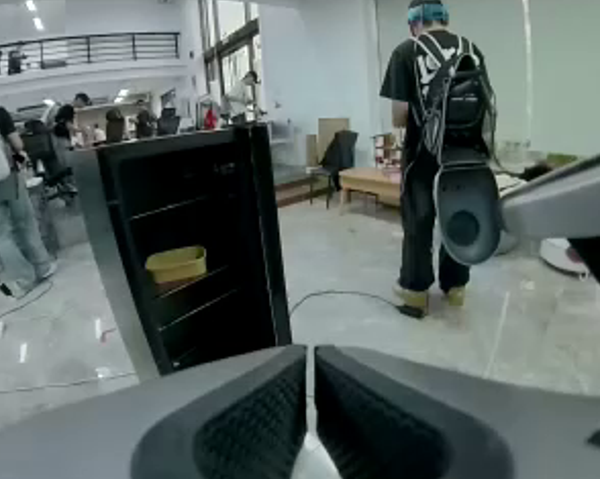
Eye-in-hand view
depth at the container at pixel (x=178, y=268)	2.6 feet.
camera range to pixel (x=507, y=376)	3.9 feet.
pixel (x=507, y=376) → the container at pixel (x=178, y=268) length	4.6 feet.
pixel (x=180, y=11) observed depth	14.0 feet.
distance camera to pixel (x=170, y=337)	2.5 feet.
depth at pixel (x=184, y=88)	15.7 feet.
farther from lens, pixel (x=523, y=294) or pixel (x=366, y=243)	Pixel (x=366, y=243).
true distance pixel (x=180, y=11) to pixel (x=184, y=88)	4.6 feet.
